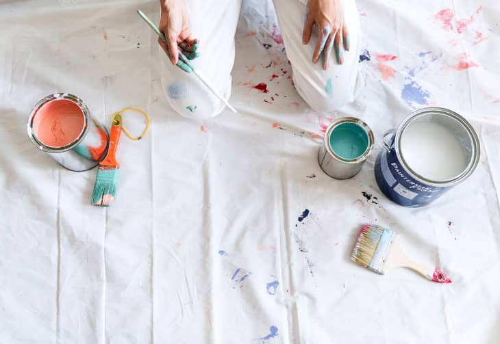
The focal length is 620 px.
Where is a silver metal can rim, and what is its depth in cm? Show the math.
Location: (466, 126)
Endpoints: (399, 124), (476, 166)
Span in the image = √((476 − 399)² + (166 − 124)²) = 88 px
Actual span ≈ 16.8 cm
Distance = focal length × actual span ÷ span in the image = 620 × 16.8 ÷ 88 = 118.4 cm
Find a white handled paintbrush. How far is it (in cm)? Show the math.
Location: (185, 60)
Endpoints: (137, 11), (234, 112)
Span in the image = √((234 − 137)² + (112 − 11)²) = 140 px
Actual span ≈ 28.0 cm
Distance = focal length × actual span ÷ span in the image = 620 × 28.0 ÷ 140 = 124.0 cm
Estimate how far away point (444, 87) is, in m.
1.391
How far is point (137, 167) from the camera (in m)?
1.346
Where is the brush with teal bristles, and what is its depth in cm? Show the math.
Location: (108, 169)
Endpoints: (101, 206), (118, 113)
Span in the image = √((118 − 101)² + (206 − 113)²) = 95 px
Actual span ≈ 19.9 cm
Distance = focal length × actual span ÷ span in the image = 620 × 19.9 ÷ 95 = 129.9 cm
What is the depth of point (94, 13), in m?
1.449
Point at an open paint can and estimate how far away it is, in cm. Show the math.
Location: (427, 156)
Endpoints: (383, 191), (469, 124)
Span in the image = √((469 − 383)² + (191 − 124)²) = 109 px
Actual span ≈ 21.7 cm
Distance = focal length × actual span ÷ span in the image = 620 × 21.7 ÷ 109 = 123.4 cm
